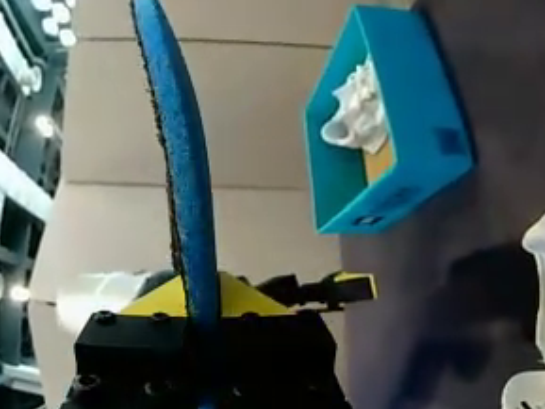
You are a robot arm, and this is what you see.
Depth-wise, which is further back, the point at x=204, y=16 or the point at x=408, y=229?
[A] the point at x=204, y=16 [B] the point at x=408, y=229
A
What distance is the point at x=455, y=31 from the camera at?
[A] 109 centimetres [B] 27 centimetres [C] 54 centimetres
C
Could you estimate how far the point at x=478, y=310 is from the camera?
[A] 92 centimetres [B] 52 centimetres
B
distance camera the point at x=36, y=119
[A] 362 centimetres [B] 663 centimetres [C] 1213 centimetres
B
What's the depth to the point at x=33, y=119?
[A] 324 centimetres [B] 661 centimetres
B
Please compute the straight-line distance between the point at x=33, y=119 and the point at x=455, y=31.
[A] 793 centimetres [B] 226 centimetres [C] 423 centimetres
A
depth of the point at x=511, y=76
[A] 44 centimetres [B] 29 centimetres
A
